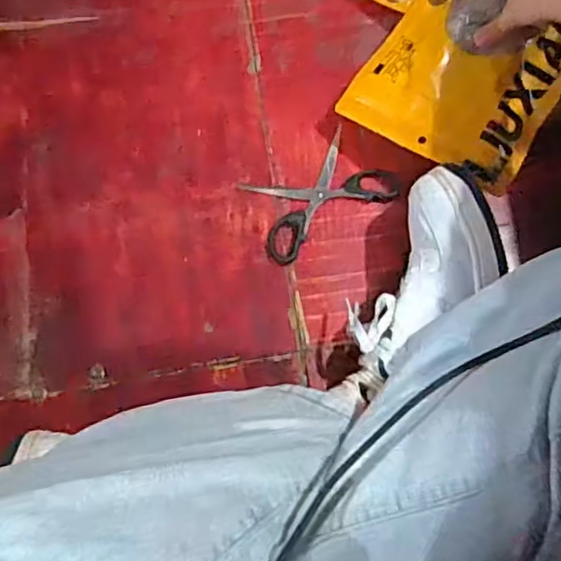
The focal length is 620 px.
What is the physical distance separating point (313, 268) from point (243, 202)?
91 millimetres

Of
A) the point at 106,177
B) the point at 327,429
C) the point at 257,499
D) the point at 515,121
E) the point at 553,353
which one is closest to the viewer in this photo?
the point at 553,353

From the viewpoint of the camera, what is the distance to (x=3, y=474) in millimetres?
414

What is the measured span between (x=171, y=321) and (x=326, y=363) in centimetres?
14.1

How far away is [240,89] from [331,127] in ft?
0.328

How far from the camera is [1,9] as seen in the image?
2.073ft

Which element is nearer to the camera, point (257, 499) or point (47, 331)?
point (257, 499)

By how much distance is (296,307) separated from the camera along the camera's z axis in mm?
562

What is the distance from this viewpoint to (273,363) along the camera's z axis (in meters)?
0.549

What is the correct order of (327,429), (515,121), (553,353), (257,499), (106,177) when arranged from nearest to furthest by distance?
(553,353) < (257,499) < (327,429) < (515,121) < (106,177)

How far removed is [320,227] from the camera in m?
0.580

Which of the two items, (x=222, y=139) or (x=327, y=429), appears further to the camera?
(x=222, y=139)

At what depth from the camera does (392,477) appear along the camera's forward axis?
0.392m

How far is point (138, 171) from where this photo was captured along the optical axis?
590 mm

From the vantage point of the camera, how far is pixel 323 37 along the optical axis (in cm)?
63.4

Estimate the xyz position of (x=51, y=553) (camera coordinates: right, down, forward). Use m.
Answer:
(-0.119, 0.141, 0.345)

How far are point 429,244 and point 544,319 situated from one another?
0.129 m

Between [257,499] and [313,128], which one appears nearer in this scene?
[257,499]

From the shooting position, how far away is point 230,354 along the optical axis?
554 mm

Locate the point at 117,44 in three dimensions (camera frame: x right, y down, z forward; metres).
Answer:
(-0.167, -0.243, 0.623)

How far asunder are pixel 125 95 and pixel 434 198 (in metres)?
0.324

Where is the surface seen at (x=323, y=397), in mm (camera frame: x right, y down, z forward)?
(33, 85, 474)

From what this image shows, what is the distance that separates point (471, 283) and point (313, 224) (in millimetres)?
168
